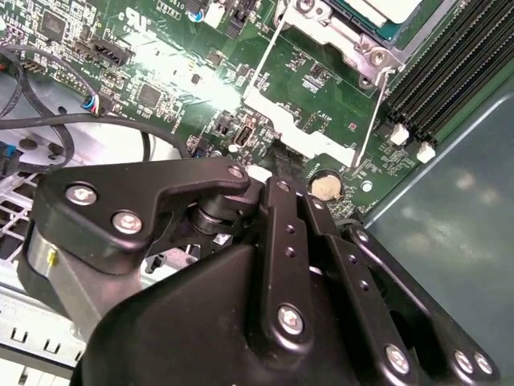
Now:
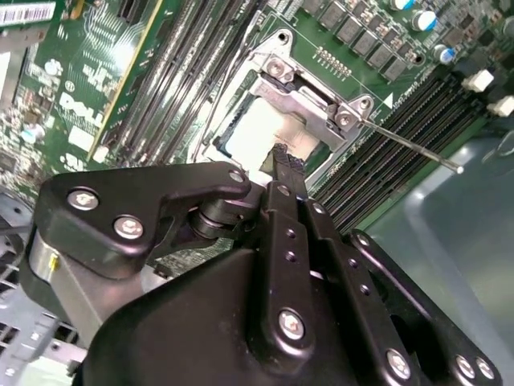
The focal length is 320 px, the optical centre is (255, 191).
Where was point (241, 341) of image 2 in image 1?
on the gripper
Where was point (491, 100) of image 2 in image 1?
out of view
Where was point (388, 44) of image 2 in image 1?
out of view
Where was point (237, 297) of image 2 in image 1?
on the gripper
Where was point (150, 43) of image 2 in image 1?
out of view
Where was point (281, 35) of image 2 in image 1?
out of view
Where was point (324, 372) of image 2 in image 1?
on the gripper
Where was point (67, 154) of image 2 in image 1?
[127, 8]
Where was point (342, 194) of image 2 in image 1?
[472, 38]
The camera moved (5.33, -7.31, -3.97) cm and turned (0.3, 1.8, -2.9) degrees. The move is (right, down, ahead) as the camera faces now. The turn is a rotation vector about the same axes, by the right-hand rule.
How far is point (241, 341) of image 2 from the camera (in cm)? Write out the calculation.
Match in image 1: it moves with the camera, so can't triangulate
Estimated depth: about 6.2 cm
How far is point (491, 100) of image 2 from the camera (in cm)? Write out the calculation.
Match in image 1: out of view, so can't triangulate
Estimated depth: about 15.3 cm
